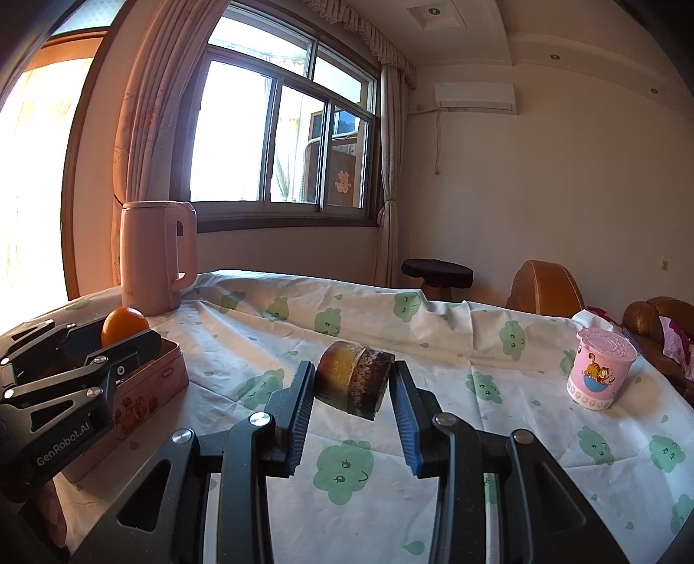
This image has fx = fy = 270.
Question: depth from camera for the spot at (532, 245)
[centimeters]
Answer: ~189.0 cm

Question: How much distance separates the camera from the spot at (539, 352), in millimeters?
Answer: ~320 mm

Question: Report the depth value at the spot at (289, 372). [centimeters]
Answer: ~29.5 cm

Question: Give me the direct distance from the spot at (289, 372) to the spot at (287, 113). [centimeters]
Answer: ~175.8 cm

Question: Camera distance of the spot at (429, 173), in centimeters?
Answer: ~227.9 cm

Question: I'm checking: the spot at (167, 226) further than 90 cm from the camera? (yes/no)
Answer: no

